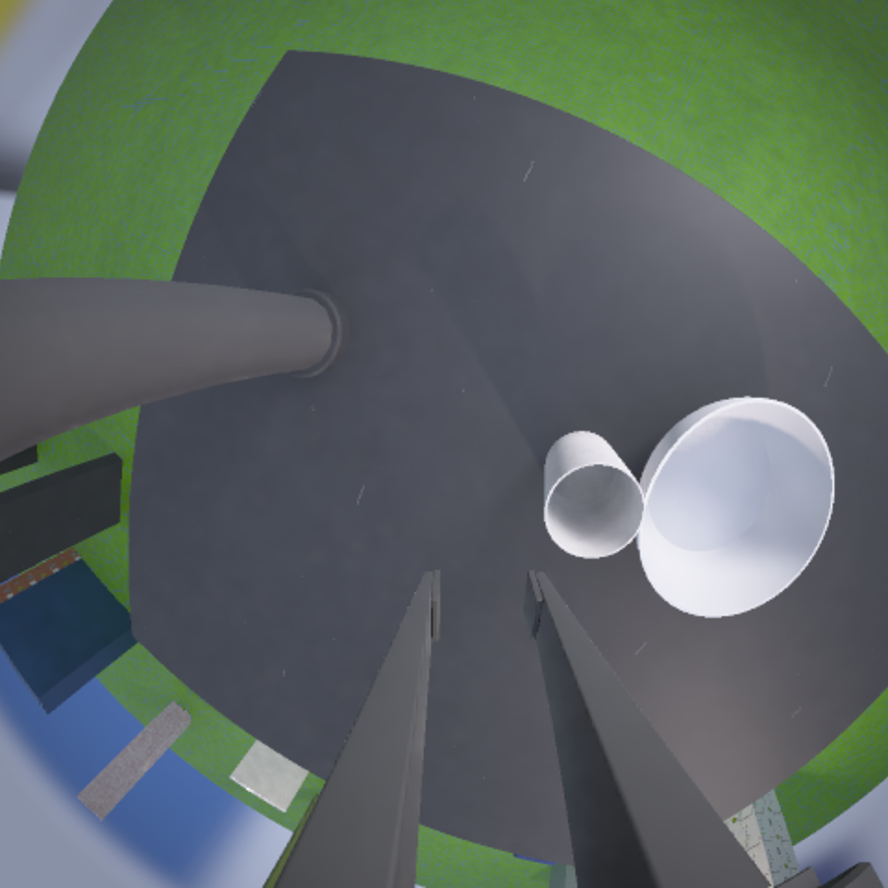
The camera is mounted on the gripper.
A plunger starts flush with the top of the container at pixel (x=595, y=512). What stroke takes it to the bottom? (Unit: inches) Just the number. 4.2
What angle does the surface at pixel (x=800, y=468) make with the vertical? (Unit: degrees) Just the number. 19
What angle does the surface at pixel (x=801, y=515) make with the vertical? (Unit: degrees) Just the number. 14
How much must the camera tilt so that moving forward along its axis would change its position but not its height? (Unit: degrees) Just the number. 71
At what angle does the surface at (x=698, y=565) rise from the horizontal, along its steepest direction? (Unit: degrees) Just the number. 62
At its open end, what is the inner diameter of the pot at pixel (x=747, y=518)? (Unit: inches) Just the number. 7.3
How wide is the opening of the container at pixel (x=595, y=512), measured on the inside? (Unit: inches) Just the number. 2.7
